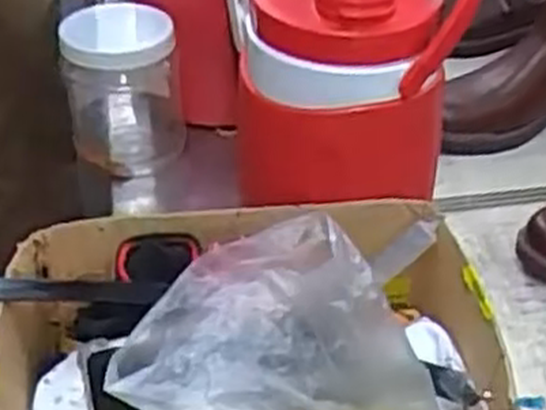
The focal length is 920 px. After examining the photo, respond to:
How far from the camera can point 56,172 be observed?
129.0 cm

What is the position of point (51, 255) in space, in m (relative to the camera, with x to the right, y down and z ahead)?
(-0.139, 0.032, 0.600)

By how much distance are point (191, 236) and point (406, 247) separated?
0.138 m

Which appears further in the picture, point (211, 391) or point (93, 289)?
point (93, 289)

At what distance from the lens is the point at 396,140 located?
1.980 ft

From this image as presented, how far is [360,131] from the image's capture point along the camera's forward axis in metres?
0.586

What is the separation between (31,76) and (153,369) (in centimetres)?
83.7

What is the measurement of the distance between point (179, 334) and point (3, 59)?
0.816m

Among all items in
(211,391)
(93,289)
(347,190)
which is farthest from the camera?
(347,190)

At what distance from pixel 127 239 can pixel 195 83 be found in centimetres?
31.1

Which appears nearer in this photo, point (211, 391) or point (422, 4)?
point (211, 391)

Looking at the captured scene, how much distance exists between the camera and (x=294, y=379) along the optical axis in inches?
19.10

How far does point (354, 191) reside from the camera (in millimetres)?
634

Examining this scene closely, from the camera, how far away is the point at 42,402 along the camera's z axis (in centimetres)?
56.2

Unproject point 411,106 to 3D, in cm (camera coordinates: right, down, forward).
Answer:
(8.9, -6.3, 58.8)

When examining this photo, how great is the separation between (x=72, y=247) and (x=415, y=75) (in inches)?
9.56

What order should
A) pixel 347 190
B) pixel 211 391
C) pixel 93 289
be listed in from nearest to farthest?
pixel 211 391
pixel 93 289
pixel 347 190

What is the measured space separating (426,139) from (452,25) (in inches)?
3.49

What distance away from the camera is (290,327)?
48.2cm

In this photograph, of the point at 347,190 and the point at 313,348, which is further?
the point at 347,190

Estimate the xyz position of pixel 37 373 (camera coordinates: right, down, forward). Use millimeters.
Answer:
(-141, 102, 572)

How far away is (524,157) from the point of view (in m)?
0.900

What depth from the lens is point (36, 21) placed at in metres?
1.159
